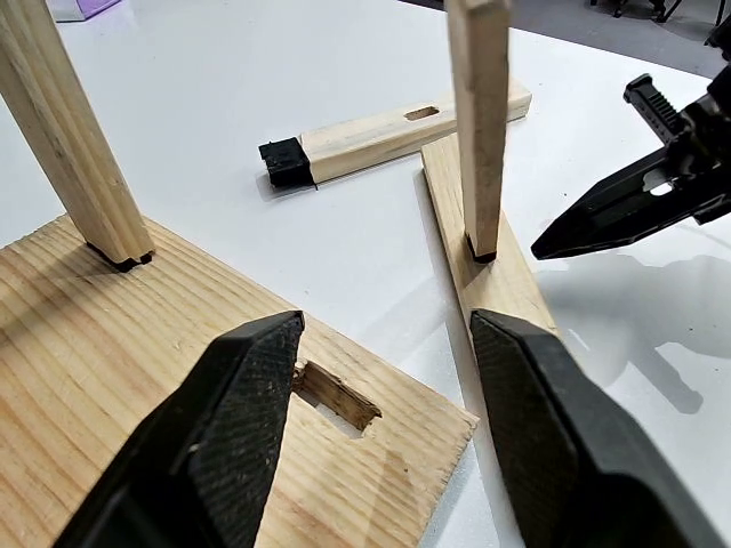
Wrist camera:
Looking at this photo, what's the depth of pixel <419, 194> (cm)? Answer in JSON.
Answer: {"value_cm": 25.4}
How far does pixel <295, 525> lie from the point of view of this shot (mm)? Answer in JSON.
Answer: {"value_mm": 112}
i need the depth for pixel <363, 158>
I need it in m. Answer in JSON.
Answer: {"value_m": 0.264}
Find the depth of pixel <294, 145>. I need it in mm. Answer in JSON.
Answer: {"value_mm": 254}
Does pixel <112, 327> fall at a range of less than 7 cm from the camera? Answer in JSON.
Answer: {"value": false}
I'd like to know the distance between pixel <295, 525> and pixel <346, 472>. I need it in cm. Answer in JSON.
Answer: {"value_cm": 2.2}
